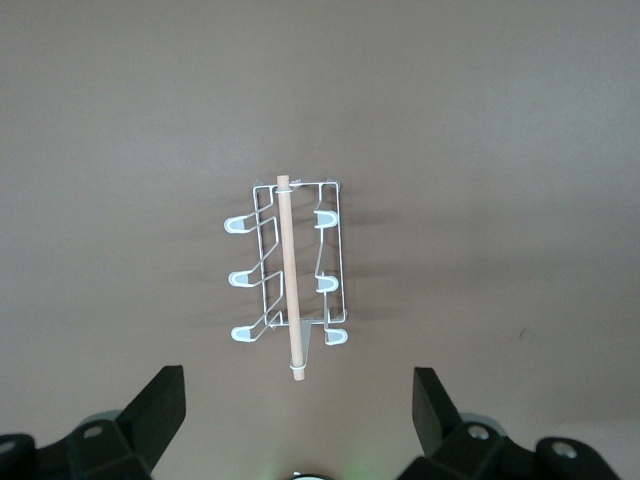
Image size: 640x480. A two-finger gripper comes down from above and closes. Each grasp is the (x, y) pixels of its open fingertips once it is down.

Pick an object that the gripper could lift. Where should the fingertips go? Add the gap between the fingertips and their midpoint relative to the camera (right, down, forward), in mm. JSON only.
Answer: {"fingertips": [[240, 206], [243, 237]], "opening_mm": 40, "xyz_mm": [-104, -28, 494]}

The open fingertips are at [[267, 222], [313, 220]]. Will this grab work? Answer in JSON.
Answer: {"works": false, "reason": "finger_hits_object"}

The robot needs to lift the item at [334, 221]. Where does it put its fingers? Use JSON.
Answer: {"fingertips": [[326, 201], [326, 233]]}

